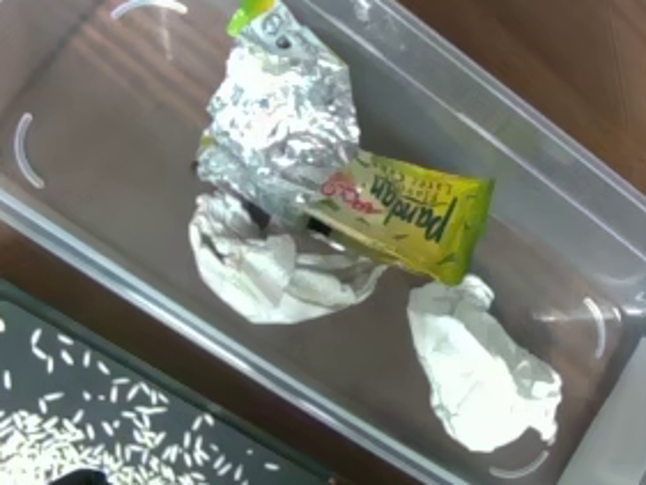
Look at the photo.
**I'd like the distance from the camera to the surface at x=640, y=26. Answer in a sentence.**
The depth is 39 centimetres.

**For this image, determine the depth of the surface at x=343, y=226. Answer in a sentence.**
The depth is 31 centimetres.

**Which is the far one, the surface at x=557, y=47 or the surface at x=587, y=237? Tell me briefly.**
the surface at x=557, y=47

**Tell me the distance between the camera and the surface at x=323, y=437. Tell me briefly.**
Around 34 centimetres.

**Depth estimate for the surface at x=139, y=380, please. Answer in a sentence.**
That's 33 centimetres.

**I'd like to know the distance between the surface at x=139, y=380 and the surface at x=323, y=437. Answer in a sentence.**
My estimate is 8 centimetres.

